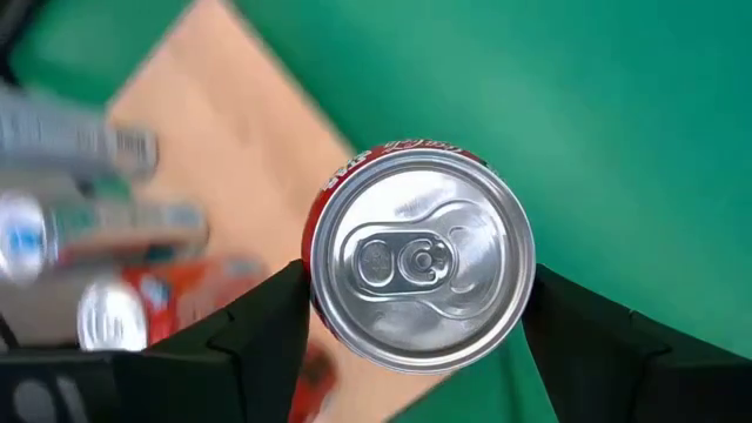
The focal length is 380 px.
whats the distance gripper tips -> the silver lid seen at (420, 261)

~1.7cm

